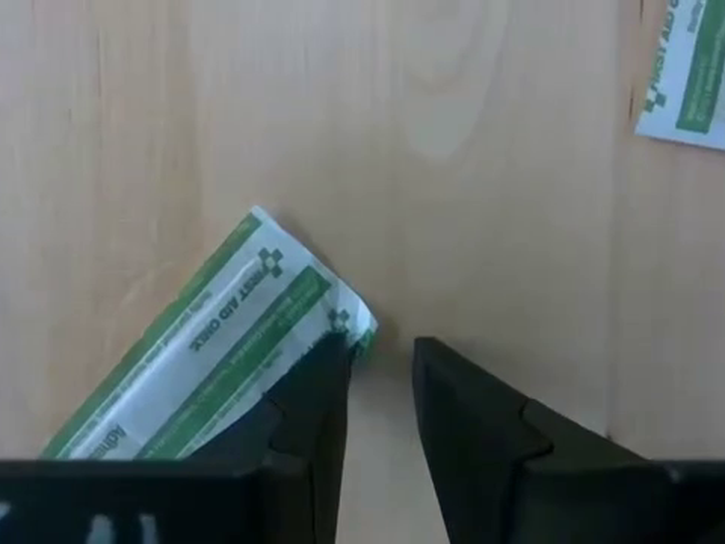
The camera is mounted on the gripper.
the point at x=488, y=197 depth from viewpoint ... 113 millimetres
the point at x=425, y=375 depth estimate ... 92 millimetres
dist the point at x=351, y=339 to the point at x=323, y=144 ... 45 millimetres
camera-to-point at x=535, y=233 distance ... 115 millimetres
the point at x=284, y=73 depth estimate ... 107 millimetres
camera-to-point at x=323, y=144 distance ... 110 millimetres
